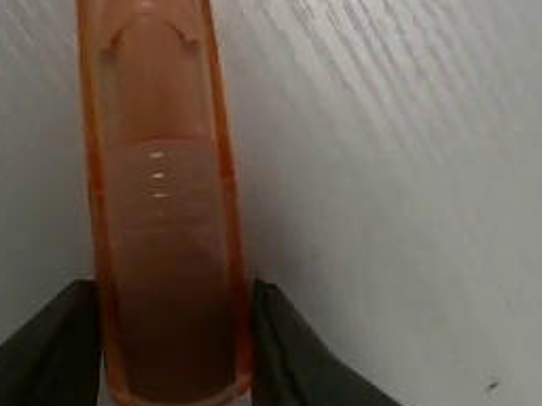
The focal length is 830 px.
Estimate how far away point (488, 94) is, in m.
0.143
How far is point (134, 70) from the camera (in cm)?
13.3
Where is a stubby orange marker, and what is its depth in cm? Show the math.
Location: (159, 155)
Opposite edges: (89, 167), (230, 153)
Span in pixels = sqrt((230 - 89)^2 + (167 - 153)^2) = 142 px
True span ≈ 2.4 cm
Distance from the camera = focal length * true span / span in pixels = 830 * 2.4 / 142 = 14.0 cm
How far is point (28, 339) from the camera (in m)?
0.113
